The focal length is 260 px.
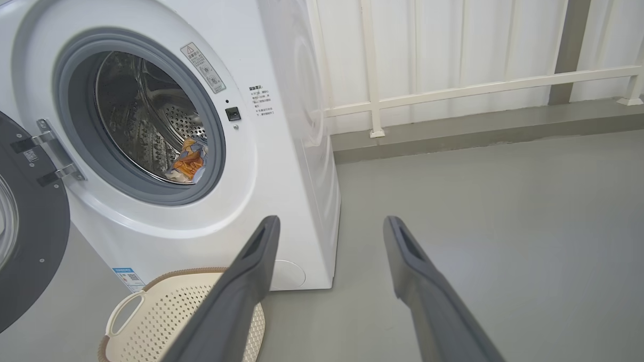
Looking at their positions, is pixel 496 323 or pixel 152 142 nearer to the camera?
pixel 496 323

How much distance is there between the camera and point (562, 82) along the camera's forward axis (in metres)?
1.082

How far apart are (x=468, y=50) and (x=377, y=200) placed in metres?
0.751

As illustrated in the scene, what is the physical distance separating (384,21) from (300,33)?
0.641 m

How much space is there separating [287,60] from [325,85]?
706 mm

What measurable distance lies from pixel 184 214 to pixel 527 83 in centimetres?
138.8

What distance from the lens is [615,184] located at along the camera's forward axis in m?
0.759

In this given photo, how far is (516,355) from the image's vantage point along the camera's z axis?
43.9cm

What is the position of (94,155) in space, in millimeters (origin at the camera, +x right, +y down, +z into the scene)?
(-465, -52, 520)

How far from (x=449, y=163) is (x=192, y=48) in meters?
1.009

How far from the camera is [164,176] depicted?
631 mm

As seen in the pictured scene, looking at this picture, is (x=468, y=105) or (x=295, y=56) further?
(x=468, y=105)

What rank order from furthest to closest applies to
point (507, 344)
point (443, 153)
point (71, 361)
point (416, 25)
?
point (443, 153)
point (416, 25)
point (71, 361)
point (507, 344)

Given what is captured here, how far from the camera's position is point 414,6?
988 millimetres

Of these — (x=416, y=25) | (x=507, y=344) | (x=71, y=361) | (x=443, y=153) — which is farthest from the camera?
(x=443, y=153)

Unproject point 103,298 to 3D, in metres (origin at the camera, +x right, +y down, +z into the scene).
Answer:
(-0.665, 0.360, 0.772)

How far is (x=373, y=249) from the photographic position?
0.736 metres

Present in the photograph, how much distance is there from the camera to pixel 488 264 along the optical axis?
61.6cm

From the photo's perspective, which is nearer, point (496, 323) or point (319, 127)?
point (496, 323)

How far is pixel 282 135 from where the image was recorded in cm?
43.1

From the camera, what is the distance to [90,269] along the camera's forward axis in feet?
2.943

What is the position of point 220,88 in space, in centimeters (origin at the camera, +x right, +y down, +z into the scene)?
(-16.4, -15.1, 42.1)

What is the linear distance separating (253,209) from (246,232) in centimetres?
6.7
